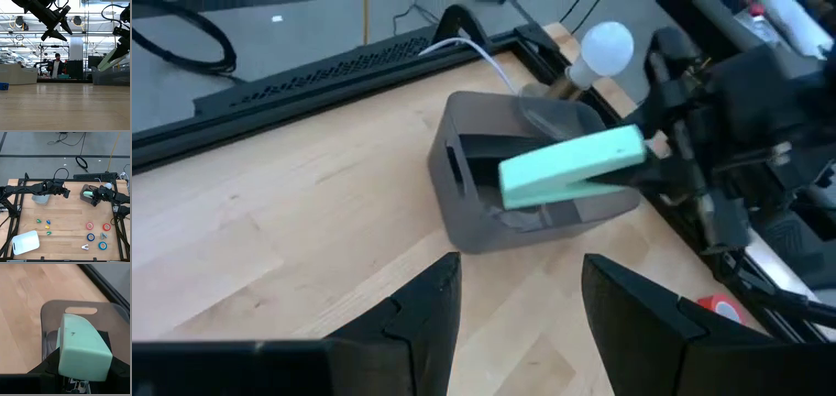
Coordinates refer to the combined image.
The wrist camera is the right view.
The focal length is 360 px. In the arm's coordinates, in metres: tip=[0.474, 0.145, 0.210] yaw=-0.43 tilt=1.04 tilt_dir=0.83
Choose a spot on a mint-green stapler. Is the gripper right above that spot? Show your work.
Mint-green stapler: pixel (573, 165)
Going straight down, the gripper lands at: (371, 370)
Offset right in the image: about 0.103 m
Offset up in the image: about 0.137 m
Image right, in the arm's axes = (cos(yaw), sin(yaw)) = (cos(-0.43), sin(-0.43)) = (0.909, -0.417)
Image up, in the arm's axes = (-sin(yaw), cos(yaw)) = (0.417, 0.909)
Move = offset right * image right + offset up * image up = 0.103 * (0.909, -0.417) + 0.137 * (0.417, 0.909) = (0.151, 0.082) m
Goal = tip + move = (0.474, 0.145) + (0.151, 0.082) = (0.625, 0.227) m
Length of the move = sqrt(0.151^2 + 0.082^2) = 0.172 m
Lined up (within 0.02 m)? 0.172 >= 0.02, so no
